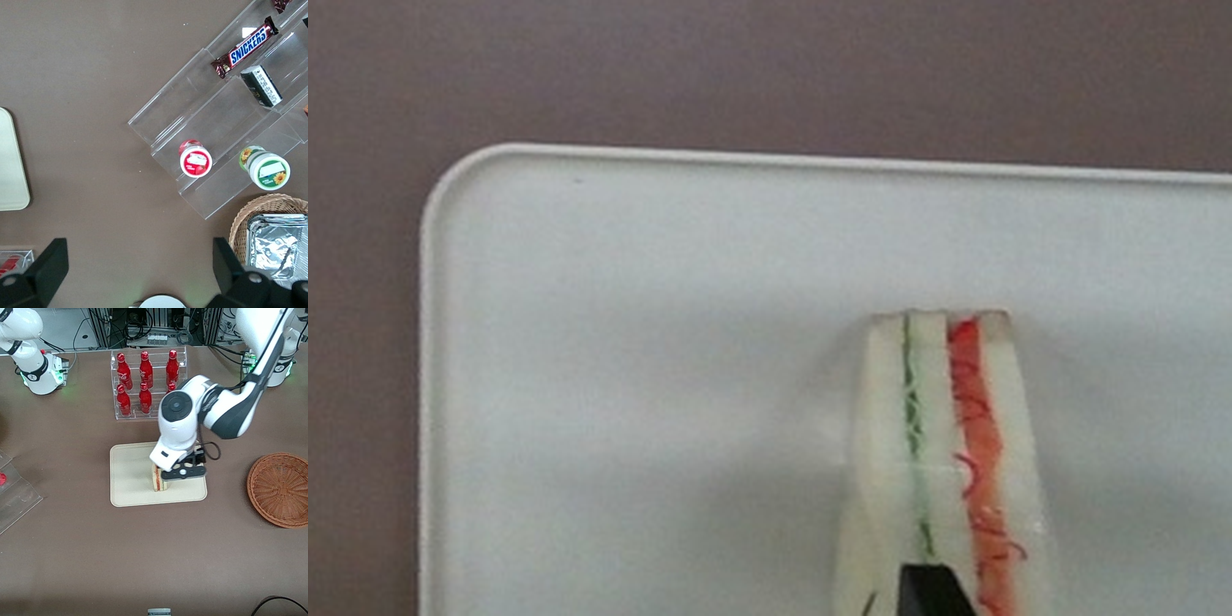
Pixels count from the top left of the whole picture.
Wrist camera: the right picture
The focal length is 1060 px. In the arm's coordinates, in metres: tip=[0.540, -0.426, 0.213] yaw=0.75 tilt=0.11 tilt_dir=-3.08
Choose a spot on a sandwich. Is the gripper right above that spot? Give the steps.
Sandwich: pixel (944, 510)
Spot straight below the gripper: (685, 327)
Offset right in the picture ≈ 0.081 m
Offset up in the picture ≈ -0.047 m
Picture right, in the arm's axes = (cos(yaw), sin(yaw)) = (cos(0.75), sin(0.75)) = (0.732, 0.682)
Picture up, in the arm's axes = (-sin(yaw), cos(yaw)) = (-0.682, 0.732)
Move = offset right * picture right + offset up * picture up = 0.081 * (0.732, 0.682) + (-0.047) * (-0.682, 0.732) = (0.091, 0.021) m
New position = tip + move = (0.540, -0.426) + (0.091, 0.021) = (0.631, -0.405) m
Distance to move = sqrt(0.091^2 + 0.021^2) = 0.093 m
Lined up (within 0.02 m)? 0.093 >= 0.02, so no
